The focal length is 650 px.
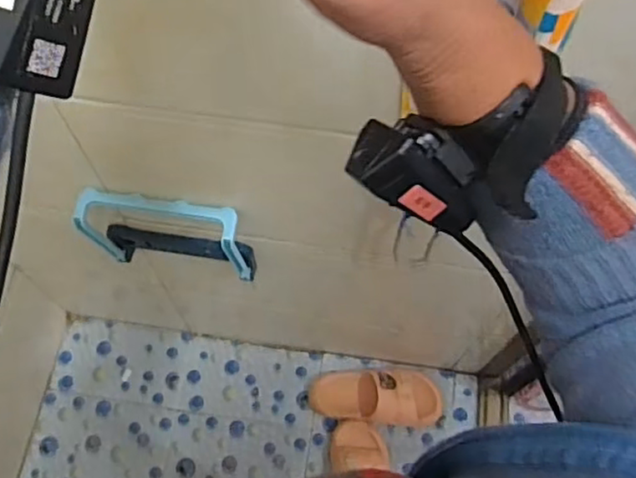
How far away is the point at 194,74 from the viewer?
2.105ft

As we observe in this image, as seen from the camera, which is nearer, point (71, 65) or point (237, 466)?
point (71, 65)

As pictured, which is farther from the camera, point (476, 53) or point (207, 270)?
point (207, 270)

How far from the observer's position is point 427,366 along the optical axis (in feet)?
4.810

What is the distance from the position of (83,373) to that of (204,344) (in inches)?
10.74

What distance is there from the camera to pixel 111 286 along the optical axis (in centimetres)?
158.8

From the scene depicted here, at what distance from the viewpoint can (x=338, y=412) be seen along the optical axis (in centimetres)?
140.6

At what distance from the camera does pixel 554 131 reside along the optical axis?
281 mm

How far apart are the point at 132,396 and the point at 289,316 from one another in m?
0.390

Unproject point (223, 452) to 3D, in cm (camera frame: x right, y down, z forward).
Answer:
(-20.2, 45.6, 139.0)

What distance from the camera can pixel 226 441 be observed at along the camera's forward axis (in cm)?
139.9

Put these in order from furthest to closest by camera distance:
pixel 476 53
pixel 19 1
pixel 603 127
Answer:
pixel 603 127
pixel 476 53
pixel 19 1

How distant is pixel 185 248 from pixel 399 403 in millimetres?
617

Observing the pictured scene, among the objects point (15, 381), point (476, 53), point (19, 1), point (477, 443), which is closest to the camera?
point (19, 1)

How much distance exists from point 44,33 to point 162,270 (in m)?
1.352

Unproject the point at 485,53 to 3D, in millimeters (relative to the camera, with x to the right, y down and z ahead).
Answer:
(67, -74, 260)

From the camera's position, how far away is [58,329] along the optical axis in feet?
4.786

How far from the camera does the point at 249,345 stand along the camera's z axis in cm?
148.1

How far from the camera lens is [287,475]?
1384mm

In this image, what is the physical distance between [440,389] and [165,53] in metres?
1.053

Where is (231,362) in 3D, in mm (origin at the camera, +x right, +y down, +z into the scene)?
(-195, 280, 1471)

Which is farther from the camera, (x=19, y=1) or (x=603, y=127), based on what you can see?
(x=603, y=127)

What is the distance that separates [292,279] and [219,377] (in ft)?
0.902
